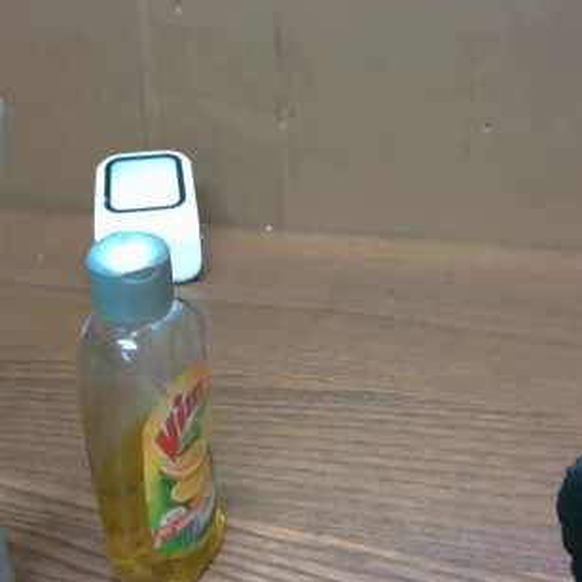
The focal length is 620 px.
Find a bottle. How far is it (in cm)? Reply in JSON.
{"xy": [145, 381], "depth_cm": 23.4}
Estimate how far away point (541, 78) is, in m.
0.53
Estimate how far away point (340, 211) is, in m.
0.63
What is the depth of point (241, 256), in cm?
59.6
